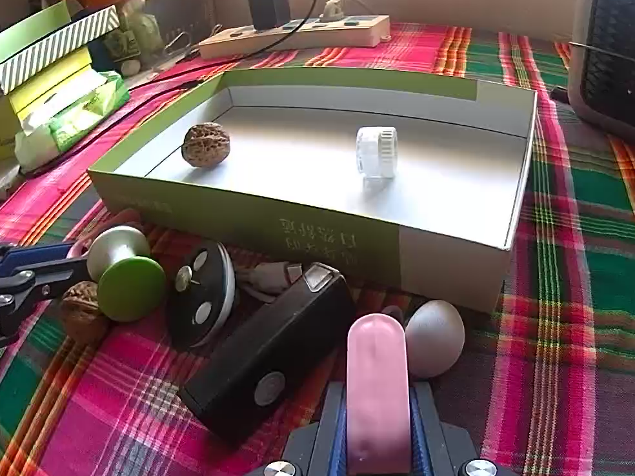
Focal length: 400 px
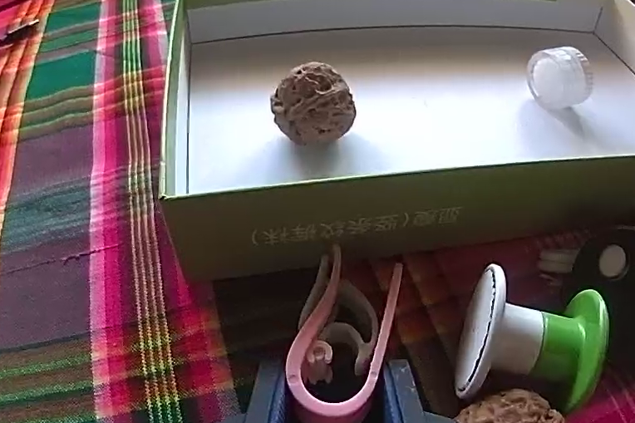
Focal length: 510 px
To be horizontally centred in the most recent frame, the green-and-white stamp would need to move left.
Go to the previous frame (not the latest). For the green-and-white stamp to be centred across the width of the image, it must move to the right.
